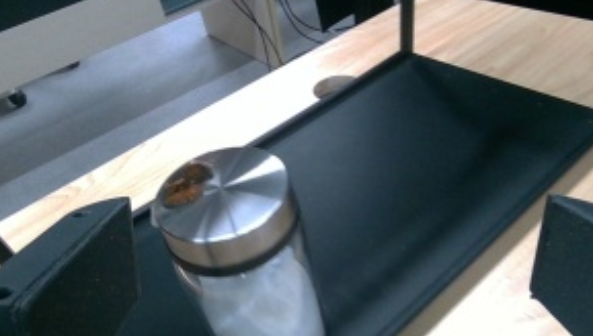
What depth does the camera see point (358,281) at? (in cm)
23.4

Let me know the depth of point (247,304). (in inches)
6.8

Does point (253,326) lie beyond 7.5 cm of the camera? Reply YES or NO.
YES

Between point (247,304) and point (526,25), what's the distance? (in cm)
41.3

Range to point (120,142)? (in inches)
61.1

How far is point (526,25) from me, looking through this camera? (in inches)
17.5

